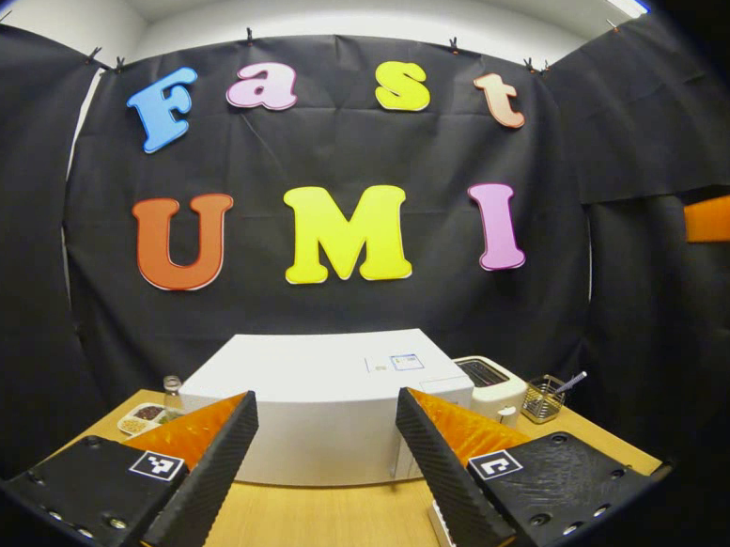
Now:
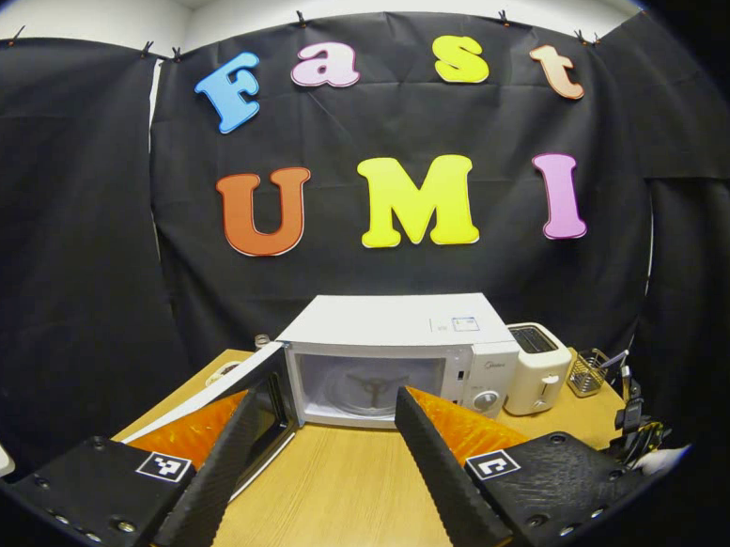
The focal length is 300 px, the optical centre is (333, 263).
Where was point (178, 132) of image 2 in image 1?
[102, 149]
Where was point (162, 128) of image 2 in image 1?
[86, 143]
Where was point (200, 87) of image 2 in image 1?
[133, 102]
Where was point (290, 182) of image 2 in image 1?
[211, 210]
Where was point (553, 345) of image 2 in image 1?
[503, 376]
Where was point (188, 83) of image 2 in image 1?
[122, 96]
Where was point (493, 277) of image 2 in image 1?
[427, 313]
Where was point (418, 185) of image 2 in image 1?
[347, 217]
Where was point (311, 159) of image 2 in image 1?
[235, 185]
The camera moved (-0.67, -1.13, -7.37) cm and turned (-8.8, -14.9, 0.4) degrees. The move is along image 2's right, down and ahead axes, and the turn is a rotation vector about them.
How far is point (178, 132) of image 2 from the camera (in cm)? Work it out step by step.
Match in image 1: (102, 149)
Lens distortion: too large to triangulate
Depth: about 83.9 cm
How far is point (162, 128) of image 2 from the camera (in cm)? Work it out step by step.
Match in image 1: (86, 143)
Lens distortion: too large to triangulate
Depth: about 84.1 cm
